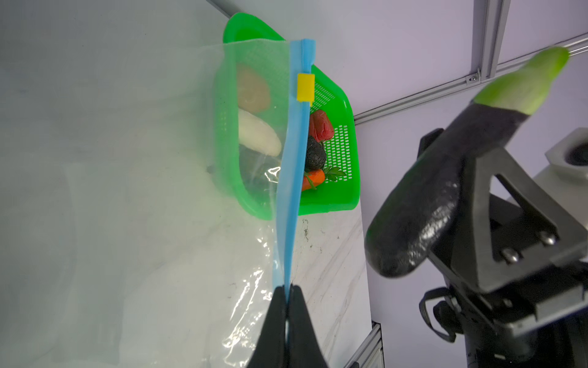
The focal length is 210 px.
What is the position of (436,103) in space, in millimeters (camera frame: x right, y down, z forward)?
(488, -239, 681)

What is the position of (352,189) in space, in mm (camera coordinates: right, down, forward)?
(154, 19, 497)

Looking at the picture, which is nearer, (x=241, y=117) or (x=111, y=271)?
(x=111, y=271)

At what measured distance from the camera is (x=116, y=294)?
0.21m

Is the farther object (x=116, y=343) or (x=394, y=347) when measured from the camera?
(x=394, y=347)

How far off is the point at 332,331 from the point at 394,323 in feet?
1.16

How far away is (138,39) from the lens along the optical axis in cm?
26.2

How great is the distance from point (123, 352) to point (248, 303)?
16.4 centimetres

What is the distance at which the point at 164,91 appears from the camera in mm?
278

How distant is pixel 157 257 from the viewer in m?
0.25

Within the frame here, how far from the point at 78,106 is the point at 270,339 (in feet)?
0.92

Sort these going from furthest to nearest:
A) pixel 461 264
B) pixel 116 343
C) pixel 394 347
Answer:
pixel 394 347 > pixel 116 343 > pixel 461 264

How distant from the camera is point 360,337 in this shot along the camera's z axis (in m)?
0.62

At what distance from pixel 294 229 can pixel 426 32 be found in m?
0.58

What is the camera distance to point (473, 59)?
0.55 meters

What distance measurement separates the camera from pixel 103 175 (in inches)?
8.63

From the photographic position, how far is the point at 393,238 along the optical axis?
11.8 cm

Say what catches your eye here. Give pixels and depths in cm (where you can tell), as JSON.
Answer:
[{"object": "blue zipper", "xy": [294, 178]}, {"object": "carrot", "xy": [313, 178], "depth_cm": 45.3}, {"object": "yellow slider", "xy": [305, 88]}]
